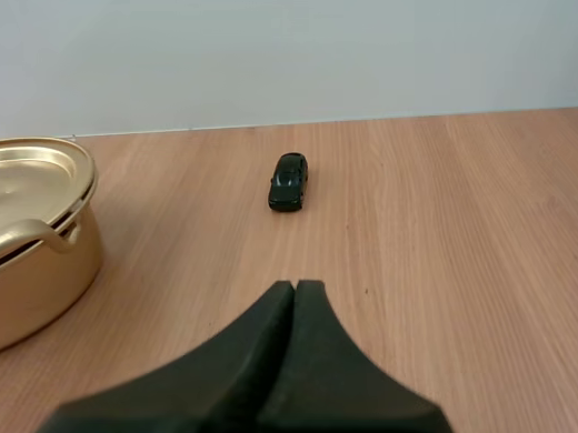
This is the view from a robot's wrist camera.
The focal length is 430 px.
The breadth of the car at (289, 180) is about 0.029 meters.
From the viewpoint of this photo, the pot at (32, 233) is 0.224 meters away.
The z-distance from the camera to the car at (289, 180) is 0.365 meters.
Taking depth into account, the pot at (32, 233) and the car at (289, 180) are 0.185 meters apart.
